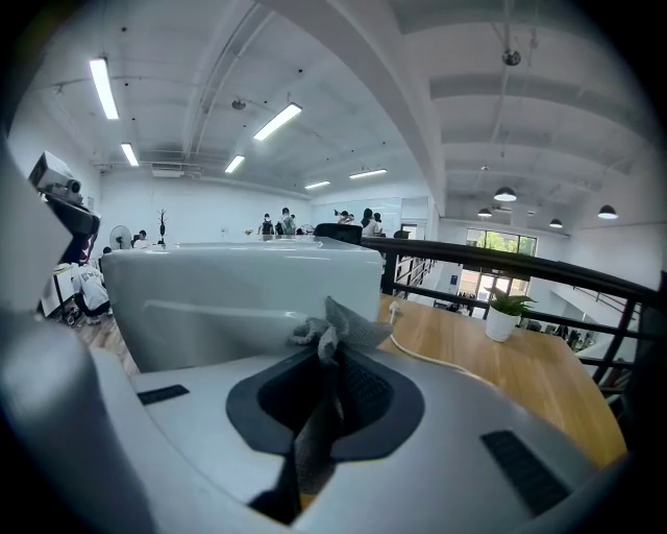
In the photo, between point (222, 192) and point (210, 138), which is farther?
point (222, 192)

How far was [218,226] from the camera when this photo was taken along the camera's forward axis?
4351 millimetres

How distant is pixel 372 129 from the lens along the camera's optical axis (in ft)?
10.023

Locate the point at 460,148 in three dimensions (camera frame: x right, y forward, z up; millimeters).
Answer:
(3098, 2670, 2838)

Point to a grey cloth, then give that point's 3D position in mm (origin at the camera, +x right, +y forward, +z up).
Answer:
(340,330), at (5, 106, -46)

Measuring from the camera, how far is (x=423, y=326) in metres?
0.455

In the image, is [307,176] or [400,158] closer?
[400,158]

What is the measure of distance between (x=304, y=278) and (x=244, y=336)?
0.221ft

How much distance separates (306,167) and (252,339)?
20.109 ft

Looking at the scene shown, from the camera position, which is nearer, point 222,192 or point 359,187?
point 222,192

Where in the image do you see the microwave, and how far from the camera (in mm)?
(240,293), 104 mm

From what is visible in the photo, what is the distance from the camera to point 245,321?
0.348 ft

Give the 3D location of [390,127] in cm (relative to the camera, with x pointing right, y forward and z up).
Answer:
(135.2, 288.8, 323.7)

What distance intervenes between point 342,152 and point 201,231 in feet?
16.216

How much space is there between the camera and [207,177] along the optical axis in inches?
145.55

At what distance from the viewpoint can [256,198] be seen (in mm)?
5077

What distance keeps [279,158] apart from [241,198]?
187.4 centimetres

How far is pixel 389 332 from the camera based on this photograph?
11.2 cm

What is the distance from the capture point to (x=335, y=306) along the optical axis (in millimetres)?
122
